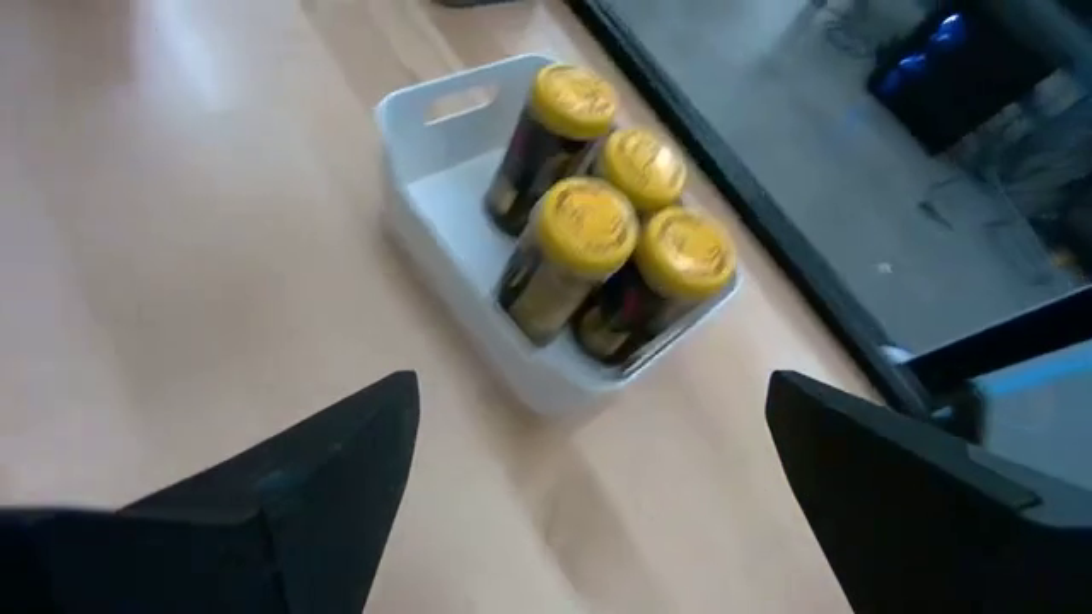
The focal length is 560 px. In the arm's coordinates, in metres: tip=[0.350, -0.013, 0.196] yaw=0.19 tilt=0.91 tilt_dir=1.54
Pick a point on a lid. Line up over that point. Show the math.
Lid: at (574, 99)
Going straight down, the gripper lands at: (457, 534)
Error right in the image ≈ 0.029 m
Error up in the image ≈ 0.197 m
Image right, in the arm's axes = (cos(yaw), sin(yaw)) = (cos(0.19), sin(0.19)) = (0.982, 0.189)
Image up, in the arm's axes = (-sin(yaw), cos(yaw)) = (-0.189, 0.982)
Move = error right × image right + error up × image up = 0.029 × (0.982, 0.189) + 0.197 × (-0.189, 0.982) = (-0.009, 0.199) m
Goal = tip + move = (0.350, -0.013) + (-0.009, 0.199) = (0.341, 0.186) m
Distance to move = √((-0.009)² + 0.199²) = 0.199 m
Already lined up (within 0.02 m)? 0.199 ≥ 0.02, so no
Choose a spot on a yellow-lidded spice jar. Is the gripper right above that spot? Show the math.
Yellow-lidded spice jar: at (577, 239)
Going straight down, the gripper lands at: (457, 534)
Error right in the image ≈ 0.029 m
Error up in the image ≈ 0.110 m
Image right, in the arm's axes = (cos(yaw), sin(yaw)) = (cos(0.19), sin(0.19)) = (0.982, 0.189)
Image up, in the arm's axes = (-sin(yaw), cos(yaw)) = (-0.189, 0.982)
Move = error right × image right + error up × image up = 0.029 × (0.982, 0.189) + 0.110 × (-0.189, 0.982) = (0.008, 0.114) m
Goal = tip + move = (0.350, -0.013) + (0.008, 0.114) = (0.358, 0.101) m
Distance to move = √(0.008² + 0.114²) = 0.114 m
Lined up (within 0.02 m)? 0.114 ≥ 0.02, so no
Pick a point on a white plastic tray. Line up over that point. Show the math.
White plastic tray: at (446, 152)
Going straight down, the gripper lands at: (457, 534)
Error right in the image ≈ -0.030 m
Error up in the image ≈ 0.228 m
Image right, in the arm's axes = (cos(yaw), sin(yaw)) = (cos(0.19), sin(0.19)) = (0.982, 0.189)
Image up, in the arm's axes = (-sin(yaw), cos(yaw)) = (-0.189, 0.982)
Move = error right × image right + error up × image up = -0.030 × (0.982, 0.189) + 0.228 × (-0.189, 0.982) = (-0.073, 0.218) m
Goal = tip + move = (0.350, -0.013) + (-0.073, 0.218) = (0.277, 0.205) m
Distance to move = √((-0.073)² + 0.218²) = 0.230 m
Already lined up (within 0.02 m)? 0.230 ≥ 0.02, so no
